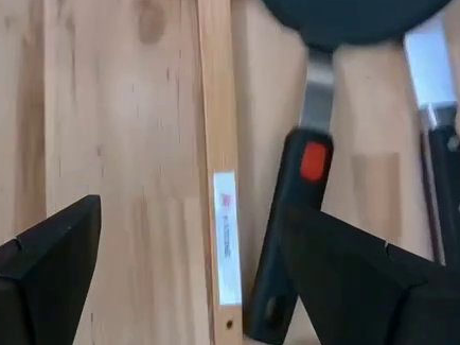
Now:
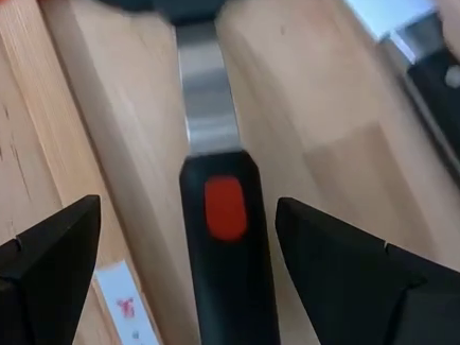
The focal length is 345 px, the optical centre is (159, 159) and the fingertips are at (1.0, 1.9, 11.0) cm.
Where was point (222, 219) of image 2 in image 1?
[310, 166]
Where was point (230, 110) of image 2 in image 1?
[329, 112]
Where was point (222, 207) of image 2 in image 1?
[312, 160]
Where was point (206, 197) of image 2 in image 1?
[304, 152]
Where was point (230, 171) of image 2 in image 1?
[323, 143]
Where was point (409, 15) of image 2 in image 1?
[441, 99]
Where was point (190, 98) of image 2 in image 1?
[308, 95]
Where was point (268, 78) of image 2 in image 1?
[351, 102]
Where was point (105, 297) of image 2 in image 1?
[214, 189]
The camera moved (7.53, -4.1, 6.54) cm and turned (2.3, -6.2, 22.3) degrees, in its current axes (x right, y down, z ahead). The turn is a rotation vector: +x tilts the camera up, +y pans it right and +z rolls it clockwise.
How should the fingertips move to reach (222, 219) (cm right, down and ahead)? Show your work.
Same point in image 1: (310, 166)
Lens distortion: small
Without the rotation = (310, 166) rotated by (-2.3, 6.2, -22.3) degrees = (349, 112)
Shift in x = 349 − 222 = 127 px
Pixels from centre = 349 − 159 = 190 px
Depth = (focal length × move right − pixels from centre × move ahead) / shift = (345 × 7.53 − 190 × 6.54) / 127 = (2597.85 − 1242.6) / 127 = 1355.25 / 127 = 10.7 cm
Right of the camera = (x − centre x) × depth / focal length = (222 − 159) × 10.7 / 345 = 2.0 cm
Down from the camera = (y − centre y) × depth / focal length = (219 − 159) × 10.7 / 345 = 1.9 cm
Offset = (right, down, depth) − fingertips = (2.0, 1.9, 10.7) − (1.0, 1.9, 11.0) = (1.0, 0.0, -0.3) cm
Is that point where the fingertips would close? yes
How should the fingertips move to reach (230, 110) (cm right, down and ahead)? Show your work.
Same point in image 1: (329, 112)
Lens distortion: small
Without the rotation = (329, 112) rotated by (-2.3, 6.2, -22.3) degrees = (345, 52)
Shift in x = 345 − 230 = 115 px
Pixels from centre = 345 − 159 = 186 px
Depth = (focal length × move right − pixels from centre × move ahead) / shift = (345 × 7.53 − 186 × 6.54) / 115 = (2597.85 − 1216.44) / 115 = 1381.41 / 115 = 12.0 cm
Right of the camera = (x − centre x) × depth / focal length = (230 − 159) × 12.0 / 345 = 2.5 cm
Down from the camera = (y − centre y) × depth / focal length = (110 − 159) × 12.0 / 345 = -1.7 cm
Offset = (right, down, depth) − fingertips = (2.5, -1.7, 12.0) − (1.0, 1.9, 11.0) = (1.5, -3.6, 1.0) cm
Is that point where the fingertips would close? no
